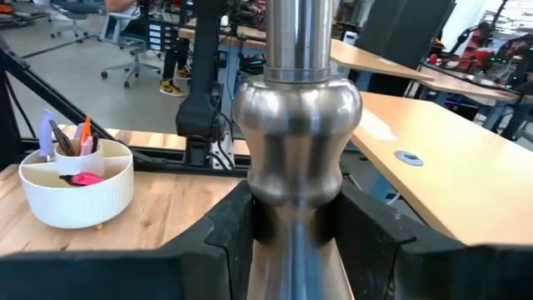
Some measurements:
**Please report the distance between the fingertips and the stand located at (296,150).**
~4 cm

